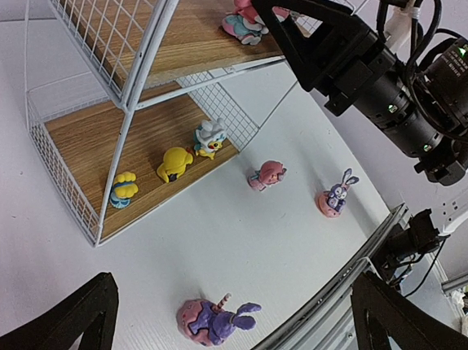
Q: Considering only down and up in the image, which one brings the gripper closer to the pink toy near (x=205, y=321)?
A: Down.
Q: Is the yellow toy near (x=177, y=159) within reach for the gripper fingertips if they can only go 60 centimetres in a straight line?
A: Yes.
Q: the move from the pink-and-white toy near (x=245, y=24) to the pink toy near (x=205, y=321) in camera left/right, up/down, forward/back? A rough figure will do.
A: Left by 4 centimetres / down by 30 centimetres / forward by 7 centimetres.
